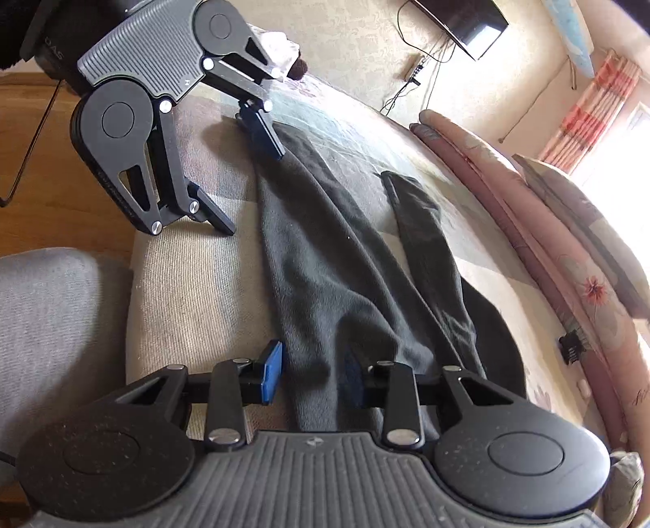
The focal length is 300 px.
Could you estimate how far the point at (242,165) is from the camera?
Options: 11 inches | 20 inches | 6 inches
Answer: 11 inches
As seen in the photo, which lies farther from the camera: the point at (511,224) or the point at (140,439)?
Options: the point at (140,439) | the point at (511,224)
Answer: the point at (511,224)
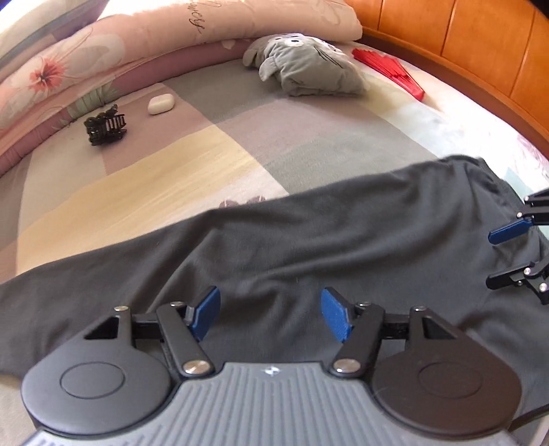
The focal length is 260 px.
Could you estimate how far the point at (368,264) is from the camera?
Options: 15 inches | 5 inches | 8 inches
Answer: 8 inches
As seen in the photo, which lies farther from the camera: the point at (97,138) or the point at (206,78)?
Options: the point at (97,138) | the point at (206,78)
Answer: the point at (206,78)
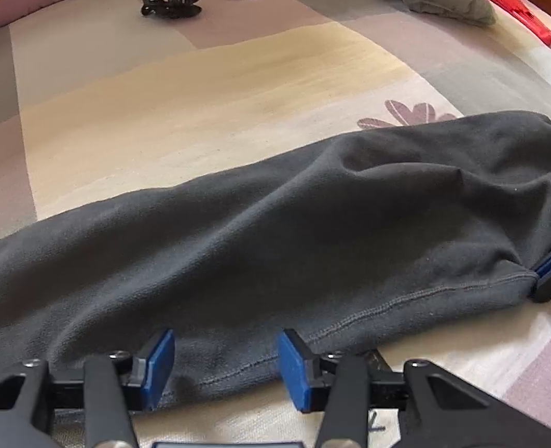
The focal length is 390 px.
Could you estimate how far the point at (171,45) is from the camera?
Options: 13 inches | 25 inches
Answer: 13 inches
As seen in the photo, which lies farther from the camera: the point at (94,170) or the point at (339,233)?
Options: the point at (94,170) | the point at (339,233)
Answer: the point at (94,170)
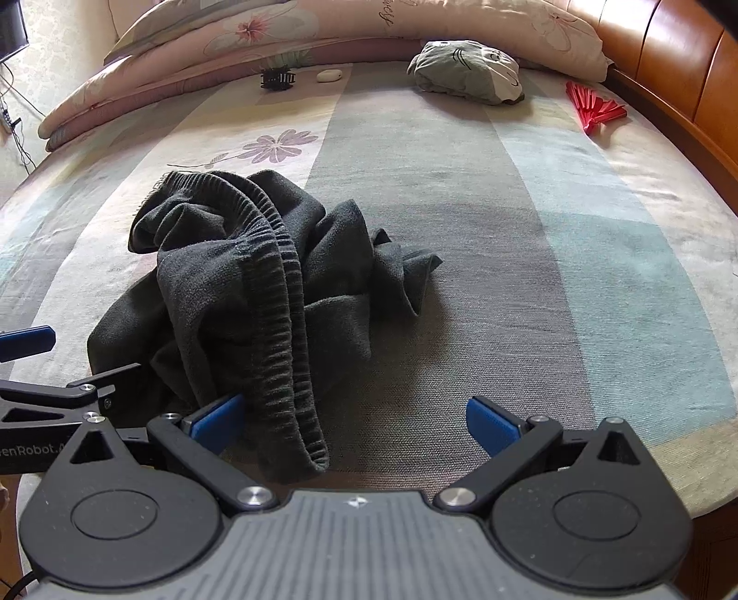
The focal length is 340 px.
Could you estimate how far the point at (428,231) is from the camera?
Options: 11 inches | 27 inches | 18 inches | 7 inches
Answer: 11 inches
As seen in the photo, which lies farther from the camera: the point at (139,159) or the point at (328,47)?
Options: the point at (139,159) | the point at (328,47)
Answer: the point at (328,47)
